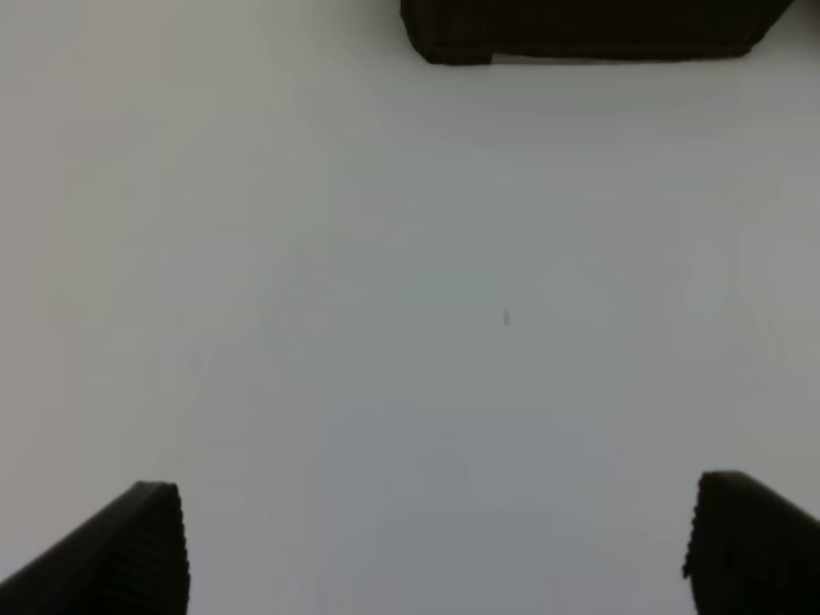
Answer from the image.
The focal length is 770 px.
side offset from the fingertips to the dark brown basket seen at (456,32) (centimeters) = 2.4 right
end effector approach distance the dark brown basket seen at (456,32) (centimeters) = 42.0
